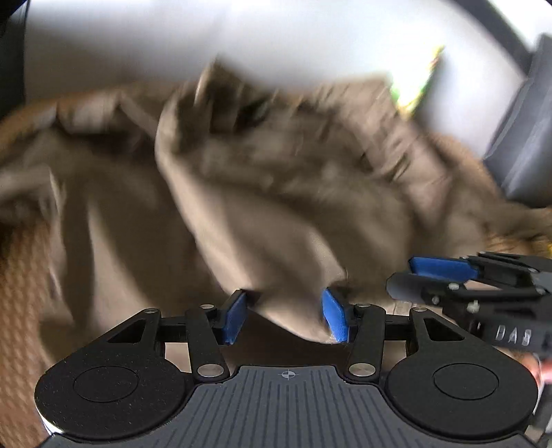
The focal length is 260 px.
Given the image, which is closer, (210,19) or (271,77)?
(210,19)

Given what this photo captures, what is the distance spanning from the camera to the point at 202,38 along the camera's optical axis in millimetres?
350

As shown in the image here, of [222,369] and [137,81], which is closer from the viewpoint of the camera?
[222,369]

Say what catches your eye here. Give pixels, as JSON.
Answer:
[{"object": "woven brown mat", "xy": [24, 275]}, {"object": "crumpled grey-brown garment", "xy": [269, 179]}]

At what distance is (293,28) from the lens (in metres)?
0.37

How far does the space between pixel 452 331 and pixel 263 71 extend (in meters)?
0.52

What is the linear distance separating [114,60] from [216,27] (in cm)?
20.7

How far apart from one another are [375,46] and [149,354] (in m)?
0.61

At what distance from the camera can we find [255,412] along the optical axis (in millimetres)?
48

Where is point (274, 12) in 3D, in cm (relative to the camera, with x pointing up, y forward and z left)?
(39.8, 33.5, 1.0)

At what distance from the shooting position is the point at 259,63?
1.381 feet

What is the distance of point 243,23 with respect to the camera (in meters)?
0.34

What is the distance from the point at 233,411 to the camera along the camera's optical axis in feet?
0.15

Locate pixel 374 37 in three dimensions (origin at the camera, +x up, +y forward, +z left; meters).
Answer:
(0.415, 0.399, -0.200)

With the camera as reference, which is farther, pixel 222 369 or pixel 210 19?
pixel 210 19

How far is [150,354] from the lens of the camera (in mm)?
63

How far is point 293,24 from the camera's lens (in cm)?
36.2
